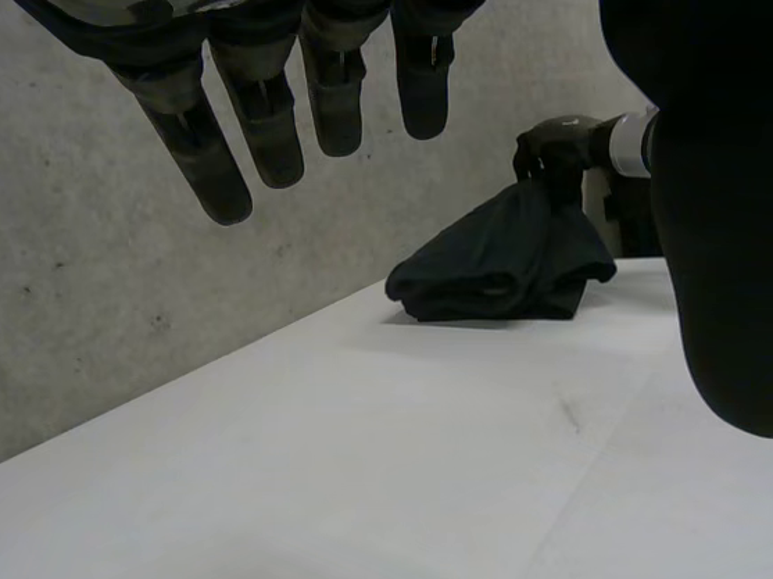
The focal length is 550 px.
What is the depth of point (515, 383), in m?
0.455
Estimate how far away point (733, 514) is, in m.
0.268
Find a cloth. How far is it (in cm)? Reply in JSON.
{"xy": [518, 260], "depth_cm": 58.0}
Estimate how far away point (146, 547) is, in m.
0.338
